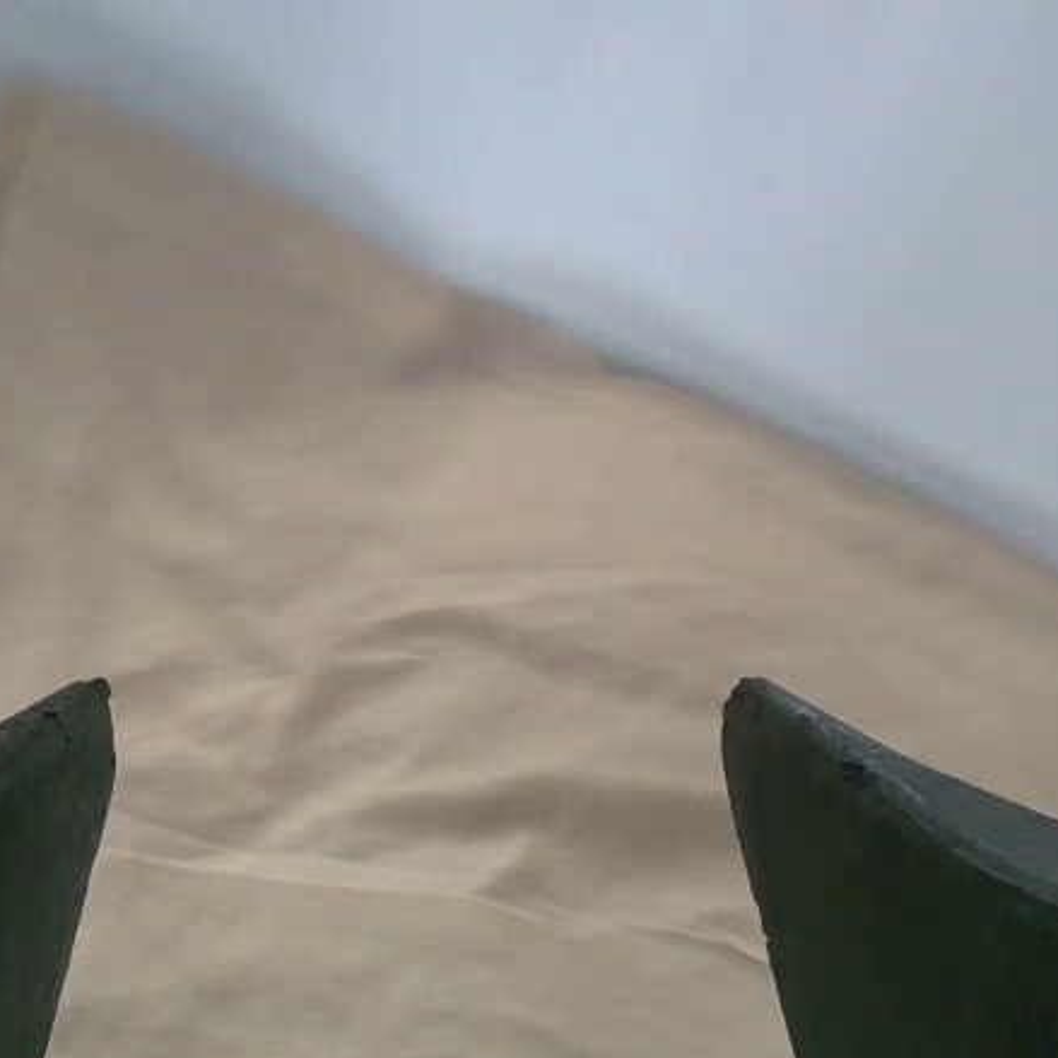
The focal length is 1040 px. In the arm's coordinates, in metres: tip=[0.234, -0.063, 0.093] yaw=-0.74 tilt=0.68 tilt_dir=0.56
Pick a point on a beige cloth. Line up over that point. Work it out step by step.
Beige cloth: pixel (225, 475)
Where the gripper would land: (336, 579)
Error right in the image ~ -0.024 m
Error up in the image ~ 0.024 m
Image right, in the arm's axes = (cos(yaw), sin(yaw)) = (cos(-0.74), sin(-0.74)) = (0.738, -0.674)
Image up, in the arm's axes = (-sin(yaw), cos(yaw)) = (0.674, 0.738)
Move = error right * image right + error up * image up = -0.024 * (0.738, -0.674) + 0.024 * (0.674, 0.738) = (-0.002, 0.034) m
Target = tip + move = (0.234, -0.063) + (-0.002, 0.034) = (0.232, -0.029) m
Distance to move = sqrt((-0.002)**2 + 0.034**2) = 0.034 m
Lined up before moving (within 0.02 m)? 0.034 >= 0.02, so no
